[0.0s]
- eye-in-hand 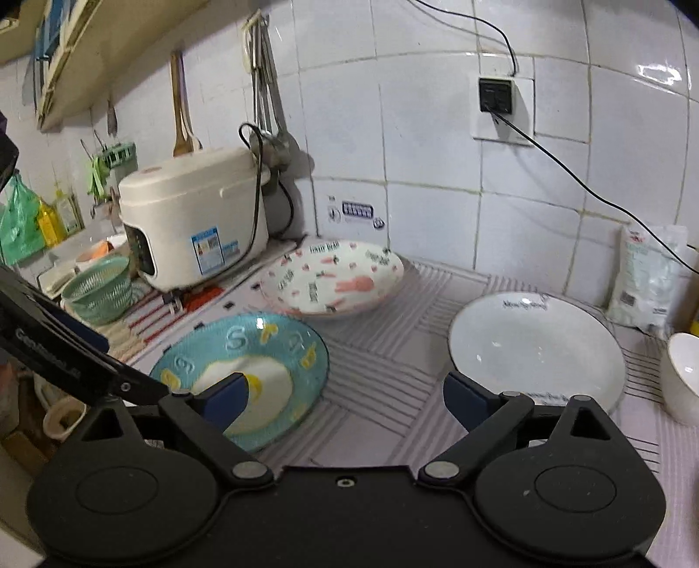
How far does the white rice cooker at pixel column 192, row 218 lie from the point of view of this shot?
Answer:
about 43.2 centimeters
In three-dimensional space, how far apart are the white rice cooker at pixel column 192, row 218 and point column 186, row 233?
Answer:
about 2.6 centimeters
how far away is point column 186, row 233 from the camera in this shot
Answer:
about 43.8 centimeters
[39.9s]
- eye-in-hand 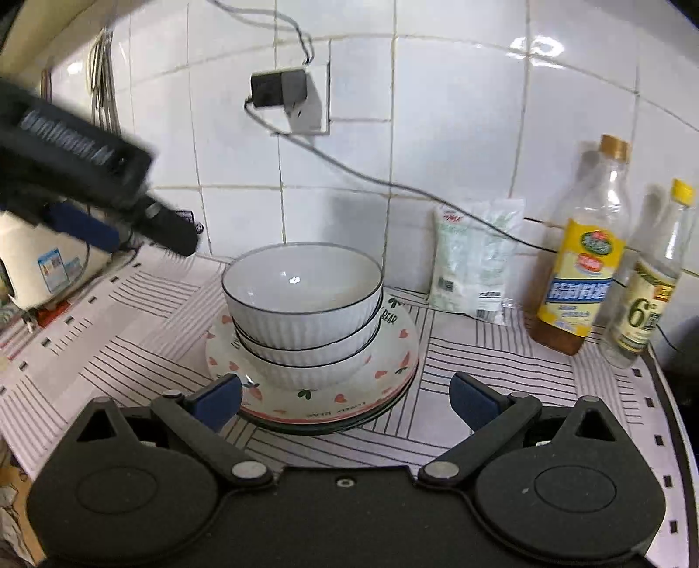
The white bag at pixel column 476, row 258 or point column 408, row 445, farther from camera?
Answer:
the white bag at pixel column 476, row 258
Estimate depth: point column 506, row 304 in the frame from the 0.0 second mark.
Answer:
about 33.6 centimeters
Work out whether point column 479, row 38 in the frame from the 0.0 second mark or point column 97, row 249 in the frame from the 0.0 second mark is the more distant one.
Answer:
point column 97, row 249 in the frame from the 0.0 second mark
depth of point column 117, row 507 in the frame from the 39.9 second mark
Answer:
about 3.7 centimeters
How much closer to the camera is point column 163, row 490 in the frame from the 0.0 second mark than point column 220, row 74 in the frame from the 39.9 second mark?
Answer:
29.0 centimeters
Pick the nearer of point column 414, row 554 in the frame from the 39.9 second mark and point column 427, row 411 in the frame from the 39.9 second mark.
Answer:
point column 414, row 554 in the frame from the 39.9 second mark
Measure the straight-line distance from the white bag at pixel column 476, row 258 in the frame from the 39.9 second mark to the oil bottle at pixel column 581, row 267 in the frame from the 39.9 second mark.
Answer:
about 12.5 centimeters
